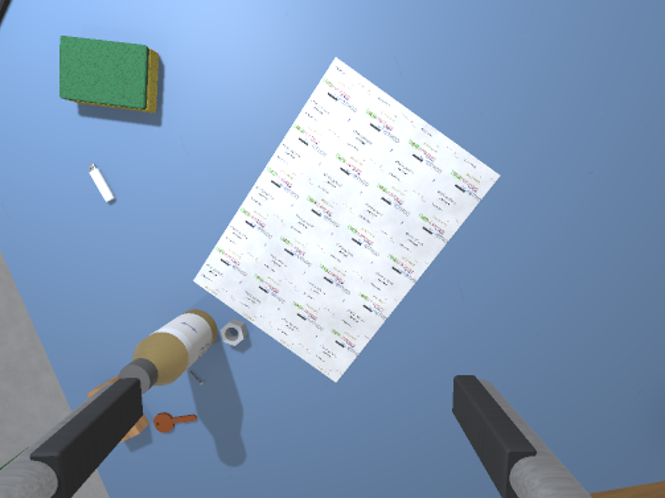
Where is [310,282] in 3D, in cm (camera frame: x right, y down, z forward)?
(-2.6, 3.8, 41.8)

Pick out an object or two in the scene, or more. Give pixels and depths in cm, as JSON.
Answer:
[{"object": "sponge", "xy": [109, 73], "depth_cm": 37.9}, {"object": "plug", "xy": [101, 184], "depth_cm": 42.0}, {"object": "nut", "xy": [229, 336], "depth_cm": 43.3}, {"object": "bottle", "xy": [171, 349], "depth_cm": 35.3}, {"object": "key", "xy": [168, 422], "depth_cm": 46.5}]

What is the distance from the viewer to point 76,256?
445 mm

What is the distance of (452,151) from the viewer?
14.88 inches

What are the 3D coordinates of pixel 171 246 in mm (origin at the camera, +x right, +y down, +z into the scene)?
(-191, -3, 429)

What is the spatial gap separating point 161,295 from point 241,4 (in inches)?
13.23

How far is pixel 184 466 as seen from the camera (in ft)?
1.568

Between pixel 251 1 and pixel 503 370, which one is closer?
pixel 251 1

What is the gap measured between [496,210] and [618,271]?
141 millimetres

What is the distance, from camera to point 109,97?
0.383 meters

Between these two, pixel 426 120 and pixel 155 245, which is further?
pixel 155 245

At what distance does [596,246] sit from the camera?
0.378 metres

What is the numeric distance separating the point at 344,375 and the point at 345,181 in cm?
22.8

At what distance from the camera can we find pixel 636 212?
1.210 ft

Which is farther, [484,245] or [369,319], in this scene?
[369,319]

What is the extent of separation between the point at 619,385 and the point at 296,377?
0.361m

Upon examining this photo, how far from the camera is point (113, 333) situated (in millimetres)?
457

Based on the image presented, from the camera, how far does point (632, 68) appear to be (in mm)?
349
